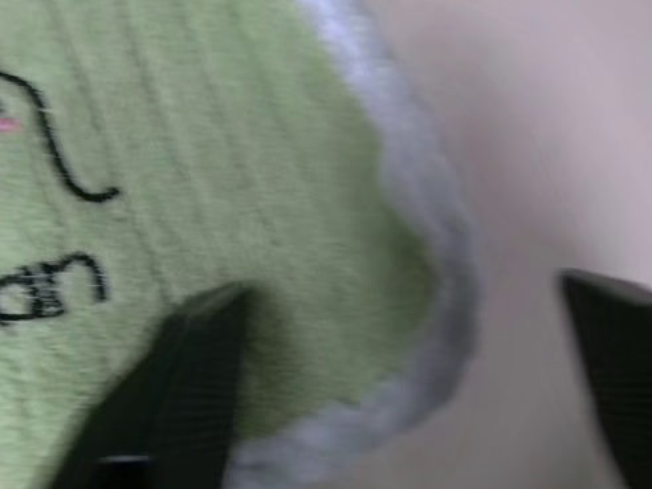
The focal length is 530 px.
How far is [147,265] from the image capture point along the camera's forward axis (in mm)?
102

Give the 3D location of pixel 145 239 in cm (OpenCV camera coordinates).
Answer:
(-3.5, -0.1, 10.4)

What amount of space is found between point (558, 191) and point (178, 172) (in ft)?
0.327

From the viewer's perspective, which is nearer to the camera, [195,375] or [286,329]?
[195,375]

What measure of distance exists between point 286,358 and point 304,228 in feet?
0.087

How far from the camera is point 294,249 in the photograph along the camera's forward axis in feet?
0.353

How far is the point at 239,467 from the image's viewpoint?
0.311ft

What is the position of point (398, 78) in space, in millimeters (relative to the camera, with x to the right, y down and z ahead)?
(17, -40, 127)

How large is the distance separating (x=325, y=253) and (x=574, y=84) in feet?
0.334

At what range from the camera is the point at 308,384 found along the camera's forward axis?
10.1cm

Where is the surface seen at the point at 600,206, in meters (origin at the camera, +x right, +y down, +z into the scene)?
(0.078, -0.011, 0.144)

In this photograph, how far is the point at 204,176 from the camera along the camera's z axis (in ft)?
0.356

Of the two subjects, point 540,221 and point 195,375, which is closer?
point 195,375

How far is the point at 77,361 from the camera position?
96 millimetres

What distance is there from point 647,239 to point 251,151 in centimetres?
11.4

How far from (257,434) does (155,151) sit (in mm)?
59

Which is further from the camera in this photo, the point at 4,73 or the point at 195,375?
the point at 4,73

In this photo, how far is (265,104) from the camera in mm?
114

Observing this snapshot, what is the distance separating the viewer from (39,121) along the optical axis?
0.347 ft

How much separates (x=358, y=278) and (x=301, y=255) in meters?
0.013

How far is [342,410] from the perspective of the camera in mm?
102
